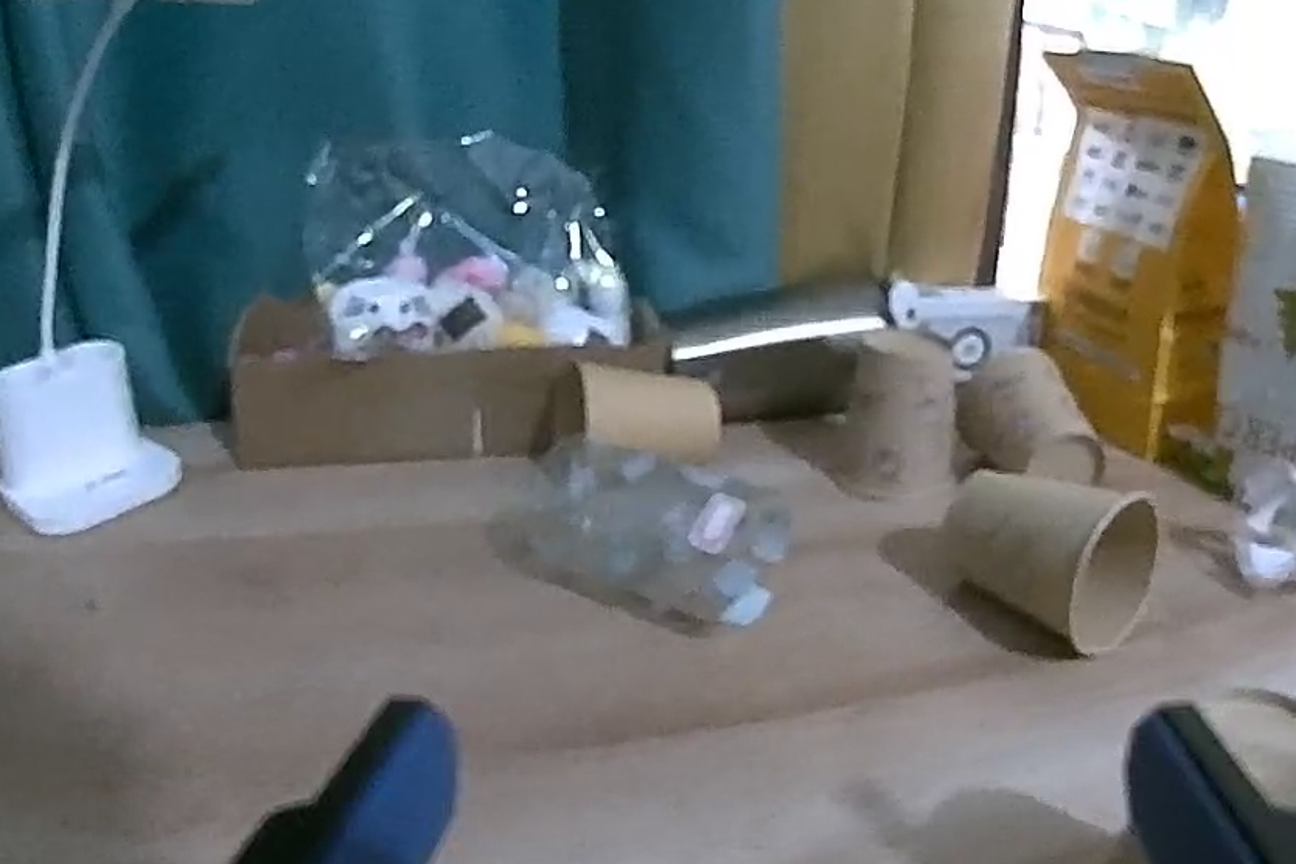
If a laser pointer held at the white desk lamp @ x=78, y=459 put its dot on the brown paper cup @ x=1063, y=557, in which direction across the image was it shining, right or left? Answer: Right
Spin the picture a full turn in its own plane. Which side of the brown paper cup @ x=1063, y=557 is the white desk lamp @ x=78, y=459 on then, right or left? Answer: Left
